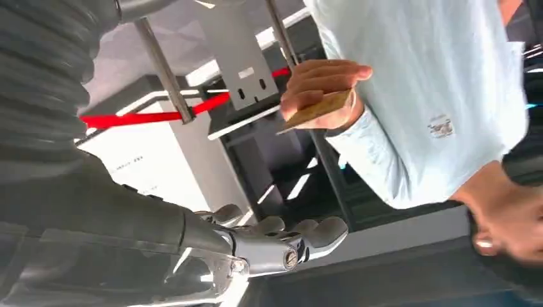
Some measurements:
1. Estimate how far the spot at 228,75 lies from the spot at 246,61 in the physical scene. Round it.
About 0.1 metres
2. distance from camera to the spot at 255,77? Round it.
About 1.2 metres
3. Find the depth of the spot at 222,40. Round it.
About 1.3 metres
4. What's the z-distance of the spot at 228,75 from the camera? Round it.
About 1.2 metres
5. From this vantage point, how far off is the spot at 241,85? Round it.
About 1.2 metres
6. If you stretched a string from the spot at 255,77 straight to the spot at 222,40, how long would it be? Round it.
About 0.2 metres
